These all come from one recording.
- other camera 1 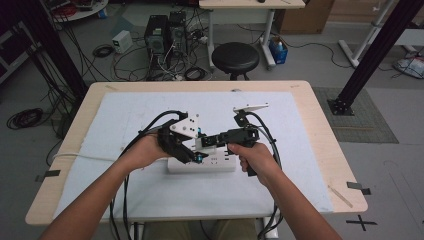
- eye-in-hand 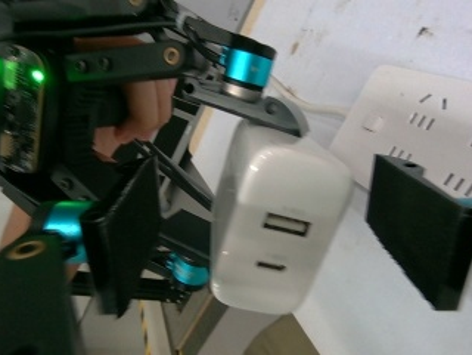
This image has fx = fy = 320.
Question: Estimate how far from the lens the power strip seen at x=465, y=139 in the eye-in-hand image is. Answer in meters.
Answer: ~0.183 m.

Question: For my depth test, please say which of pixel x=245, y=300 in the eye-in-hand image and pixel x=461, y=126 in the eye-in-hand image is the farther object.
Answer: Pixel x=461, y=126 in the eye-in-hand image.

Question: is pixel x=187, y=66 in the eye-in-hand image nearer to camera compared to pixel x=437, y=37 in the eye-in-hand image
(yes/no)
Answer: Yes.

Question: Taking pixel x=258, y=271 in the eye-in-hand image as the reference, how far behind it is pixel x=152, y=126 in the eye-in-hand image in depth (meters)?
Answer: ~0.100 m.

